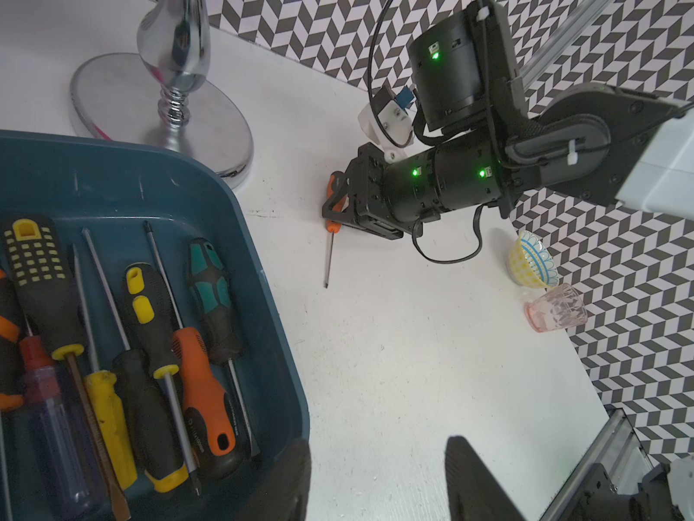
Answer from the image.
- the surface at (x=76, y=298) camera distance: 7.8 in.
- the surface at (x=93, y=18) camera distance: 13.6 in.
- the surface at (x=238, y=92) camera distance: 16.2 in.
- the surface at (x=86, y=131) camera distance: 10.9 in.
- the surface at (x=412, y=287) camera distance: 16.1 in.
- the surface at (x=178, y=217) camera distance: 10.8 in.
